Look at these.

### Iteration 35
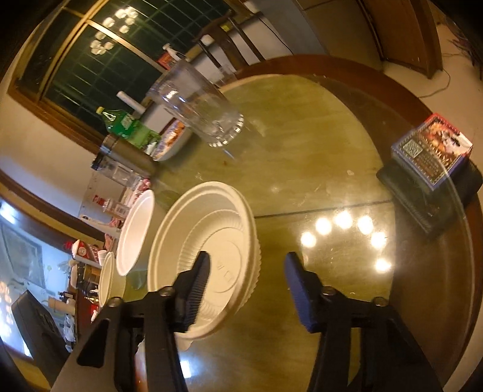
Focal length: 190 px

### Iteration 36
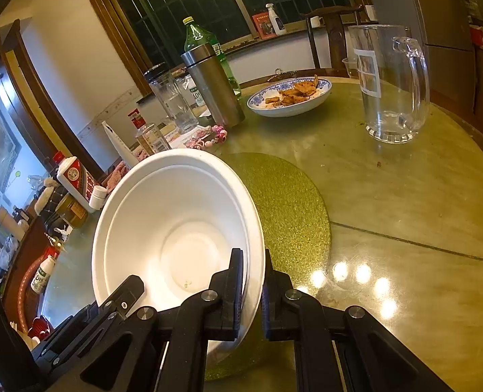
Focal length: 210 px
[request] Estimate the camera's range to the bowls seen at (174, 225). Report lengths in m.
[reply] 0.179 m
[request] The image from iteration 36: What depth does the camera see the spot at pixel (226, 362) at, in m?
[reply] 0.133 m
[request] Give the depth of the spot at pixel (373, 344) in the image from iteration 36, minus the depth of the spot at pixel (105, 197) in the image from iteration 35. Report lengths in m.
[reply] -1.503 m
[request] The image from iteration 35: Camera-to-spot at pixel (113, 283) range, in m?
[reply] 0.303 m
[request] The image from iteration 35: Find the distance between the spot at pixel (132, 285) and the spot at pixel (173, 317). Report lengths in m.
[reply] 0.363 m
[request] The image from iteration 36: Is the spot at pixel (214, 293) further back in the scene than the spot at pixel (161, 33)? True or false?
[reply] false
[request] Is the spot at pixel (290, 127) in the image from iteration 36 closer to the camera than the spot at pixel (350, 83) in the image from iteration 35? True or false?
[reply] false
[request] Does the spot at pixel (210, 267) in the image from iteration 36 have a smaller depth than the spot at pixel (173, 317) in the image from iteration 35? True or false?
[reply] false
